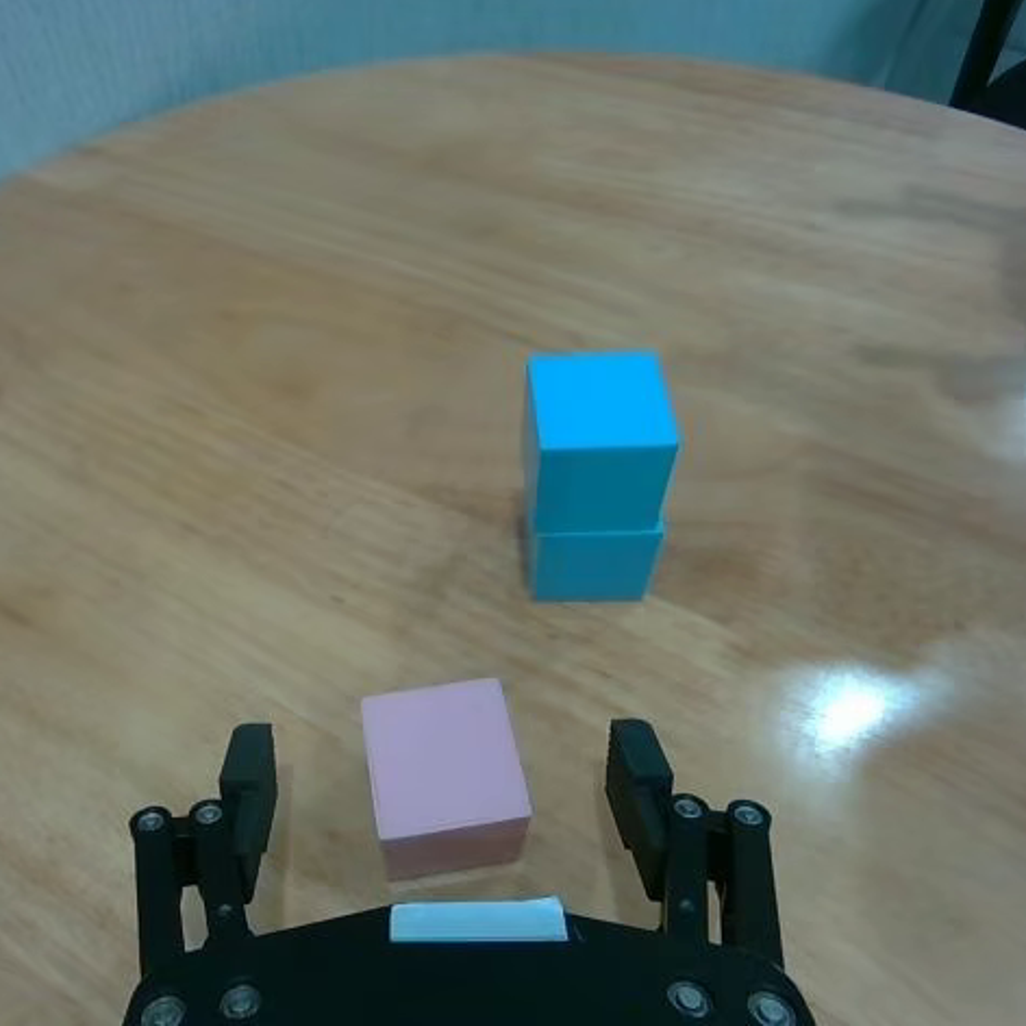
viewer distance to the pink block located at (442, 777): 0.167 m
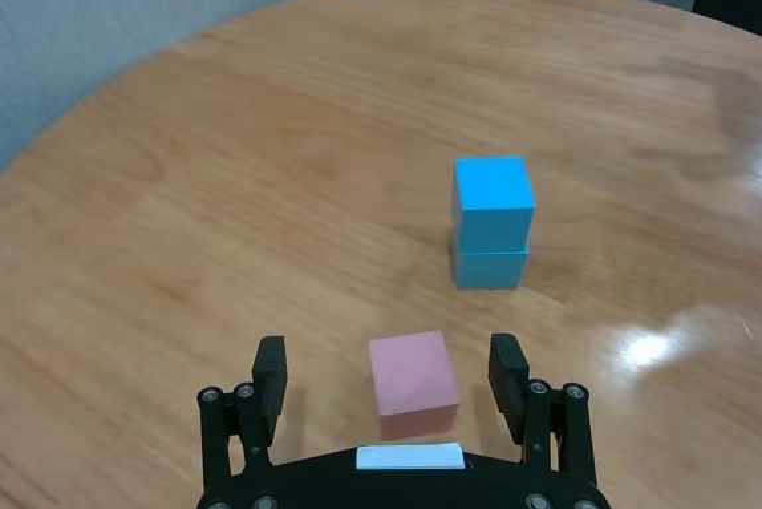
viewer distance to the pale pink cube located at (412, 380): 0.195 m
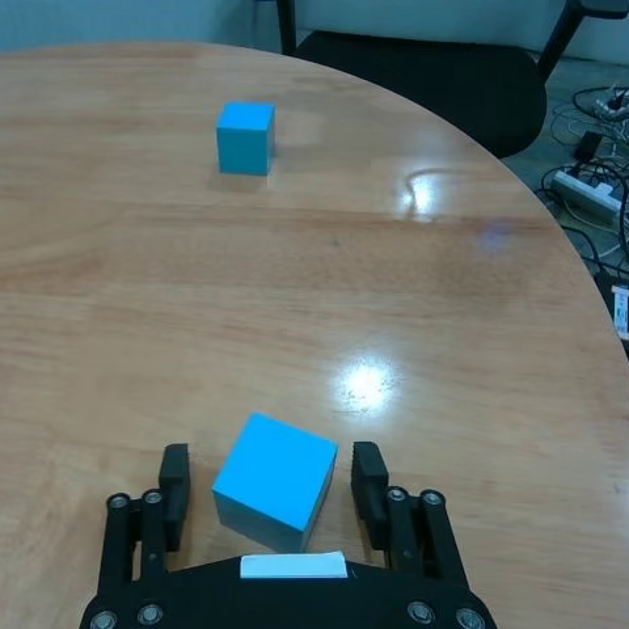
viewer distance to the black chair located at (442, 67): 1.069 m
